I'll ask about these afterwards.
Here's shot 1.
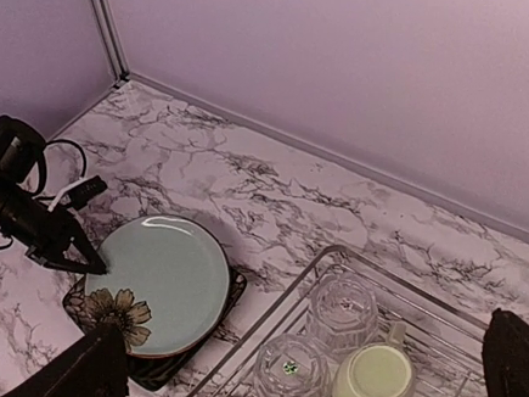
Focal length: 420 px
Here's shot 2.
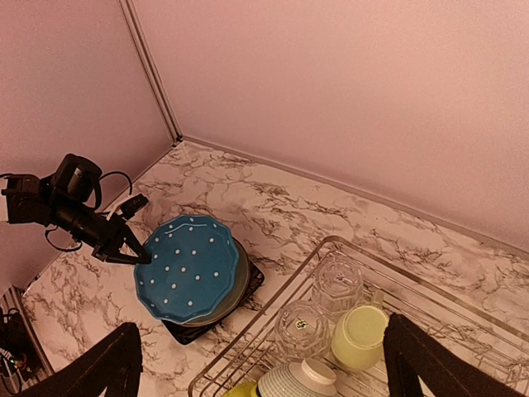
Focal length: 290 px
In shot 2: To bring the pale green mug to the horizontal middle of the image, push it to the left.
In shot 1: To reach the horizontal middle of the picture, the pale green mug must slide left.
